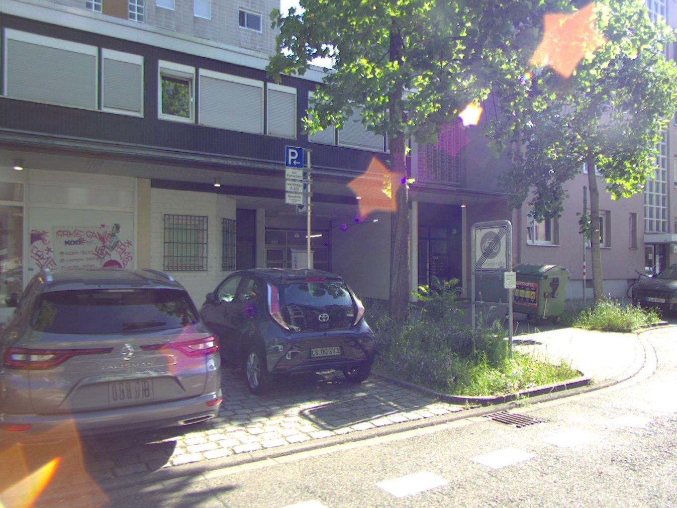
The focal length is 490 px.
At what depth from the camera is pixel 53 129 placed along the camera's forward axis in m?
11.3

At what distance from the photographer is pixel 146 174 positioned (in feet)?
40.4

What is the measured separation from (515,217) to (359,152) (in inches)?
230

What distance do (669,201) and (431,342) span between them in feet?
71.2

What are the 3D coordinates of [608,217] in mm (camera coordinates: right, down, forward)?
(10885, -1435, 20674)

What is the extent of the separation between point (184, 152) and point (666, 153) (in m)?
21.8

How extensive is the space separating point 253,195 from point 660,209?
1921 centimetres

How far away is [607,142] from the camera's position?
38.8 ft

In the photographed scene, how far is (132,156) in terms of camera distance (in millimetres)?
10396

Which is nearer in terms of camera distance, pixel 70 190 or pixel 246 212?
pixel 70 190

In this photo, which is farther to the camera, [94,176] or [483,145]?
[94,176]

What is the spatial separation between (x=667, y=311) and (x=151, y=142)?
16.4 metres

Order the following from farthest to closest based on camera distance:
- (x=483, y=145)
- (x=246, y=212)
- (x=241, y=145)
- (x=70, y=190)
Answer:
(x=246, y=212) > (x=241, y=145) > (x=70, y=190) > (x=483, y=145)

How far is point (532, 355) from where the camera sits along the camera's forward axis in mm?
7467

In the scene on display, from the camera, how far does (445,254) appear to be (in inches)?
762

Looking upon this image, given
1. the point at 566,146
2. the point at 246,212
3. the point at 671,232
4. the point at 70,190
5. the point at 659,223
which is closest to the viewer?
the point at 70,190

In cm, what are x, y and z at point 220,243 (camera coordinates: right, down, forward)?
(-342, -30, 1395)

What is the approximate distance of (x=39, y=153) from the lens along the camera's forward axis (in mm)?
9862

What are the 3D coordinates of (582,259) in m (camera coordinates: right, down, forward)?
(7.58, 0.18, 15.87)

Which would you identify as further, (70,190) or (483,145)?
(70,190)

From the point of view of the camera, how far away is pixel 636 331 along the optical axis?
12054 millimetres

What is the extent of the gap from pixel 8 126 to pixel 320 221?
12.9 metres

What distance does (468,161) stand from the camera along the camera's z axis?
18.8 m
